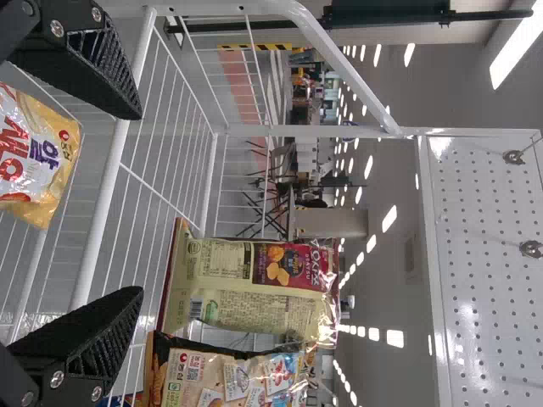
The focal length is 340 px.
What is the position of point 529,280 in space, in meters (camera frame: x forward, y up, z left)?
(0.460, -0.110, -0.354)

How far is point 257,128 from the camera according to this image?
584 mm

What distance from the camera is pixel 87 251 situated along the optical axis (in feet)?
0.874

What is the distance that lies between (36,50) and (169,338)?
0.339 metres

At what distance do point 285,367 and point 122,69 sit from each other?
0.375 metres

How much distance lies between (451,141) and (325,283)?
0.302m

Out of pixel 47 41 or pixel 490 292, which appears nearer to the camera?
pixel 47 41

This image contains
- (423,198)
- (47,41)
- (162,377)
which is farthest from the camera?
(423,198)

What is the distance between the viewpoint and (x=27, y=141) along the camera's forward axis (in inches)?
17.29

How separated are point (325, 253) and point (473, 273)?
0.686 feet

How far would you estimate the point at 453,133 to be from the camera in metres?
0.530

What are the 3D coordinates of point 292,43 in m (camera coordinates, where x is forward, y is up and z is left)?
(3.234, 1.539, -0.165)

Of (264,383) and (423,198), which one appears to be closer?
(264,383)

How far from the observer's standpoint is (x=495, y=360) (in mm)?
434

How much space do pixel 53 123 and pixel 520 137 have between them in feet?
2.353

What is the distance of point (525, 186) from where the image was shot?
0.498m

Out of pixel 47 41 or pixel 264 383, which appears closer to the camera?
pixel 47 41

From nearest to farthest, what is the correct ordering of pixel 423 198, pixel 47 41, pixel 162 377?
pixel 47 41
pixel 162 377
pixel 423 198

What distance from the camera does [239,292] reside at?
0.421m

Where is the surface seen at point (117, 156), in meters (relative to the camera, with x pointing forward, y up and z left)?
(0.296, 0.040, 0.140)

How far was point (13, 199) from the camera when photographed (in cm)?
43.1

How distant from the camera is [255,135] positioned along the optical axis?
1.919 feet

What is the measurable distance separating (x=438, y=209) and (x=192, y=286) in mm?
372
